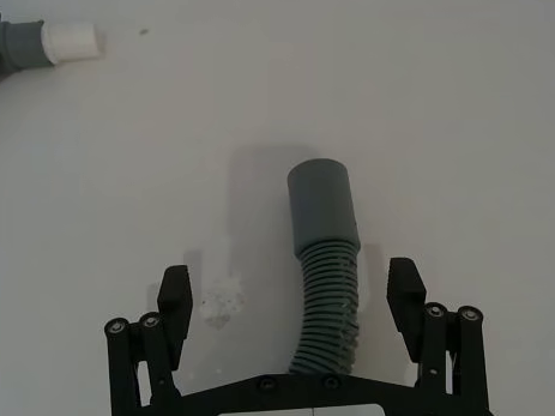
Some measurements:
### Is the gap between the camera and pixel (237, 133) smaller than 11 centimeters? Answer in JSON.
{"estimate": false}

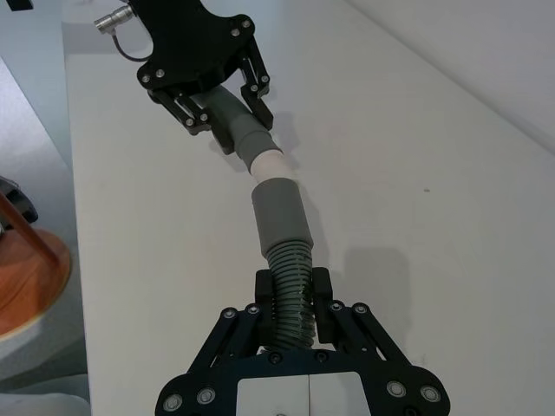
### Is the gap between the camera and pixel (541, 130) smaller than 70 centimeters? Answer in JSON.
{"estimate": true}

